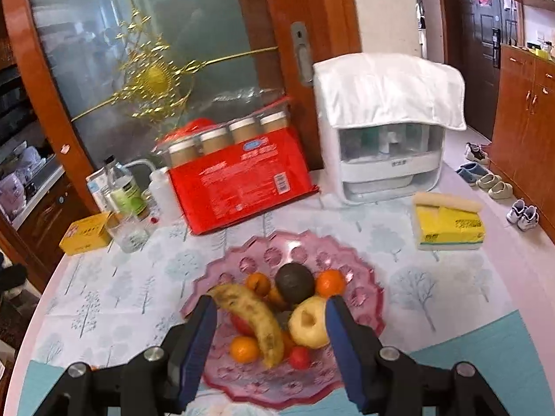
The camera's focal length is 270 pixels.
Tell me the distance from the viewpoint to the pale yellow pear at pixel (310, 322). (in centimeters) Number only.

33.2

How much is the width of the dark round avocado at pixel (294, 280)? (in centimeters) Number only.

5.4

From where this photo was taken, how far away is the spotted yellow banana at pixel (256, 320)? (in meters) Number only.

0.313

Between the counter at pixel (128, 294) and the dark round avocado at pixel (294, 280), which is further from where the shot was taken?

counter

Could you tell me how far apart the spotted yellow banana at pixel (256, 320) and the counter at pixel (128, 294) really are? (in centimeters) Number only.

33.7

